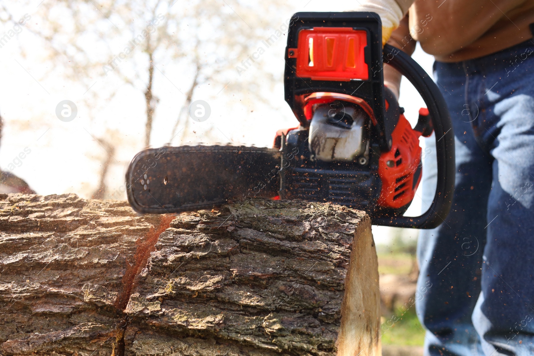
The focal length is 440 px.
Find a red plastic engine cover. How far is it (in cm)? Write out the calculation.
Location: (400, 167)
Edges: (393, 208), (407, 120)
Apparent size = √((407 − 393)² + (208 − 120)²) = 89 px
Physical size ≈ 14.3 cm
Depth = focal length × physical size ÷ apparent size = 440 × 14.3 ÷ 89 = 70.7 cm
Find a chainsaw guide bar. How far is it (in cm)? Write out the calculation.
Location: (200, 176)
Edges: (127, 184), (279, 168)
Apparent size = √((279 − 127)² + (184 − 168)²) = 153 px
Physical size ≈ 22.1 cm
Depth = focal length × physical size ÷ apparent size = 440 × 22.1 ÷ 153 = 63.6 cm
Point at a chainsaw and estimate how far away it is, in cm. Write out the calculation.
Location: (323, 137)
Edges: (128, 191), (444, 100)
Apparent size = √((444 − 128)² + (191 − 100)²) = 329 px
Physical size ≈ 49.6 cm
Depth = focal length × physical size ÷ apparent size = 440 × 49.6 ÷ 329 = 66.3 cm
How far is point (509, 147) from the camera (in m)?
0.719
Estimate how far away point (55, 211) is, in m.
0.703
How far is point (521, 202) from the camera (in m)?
0.693
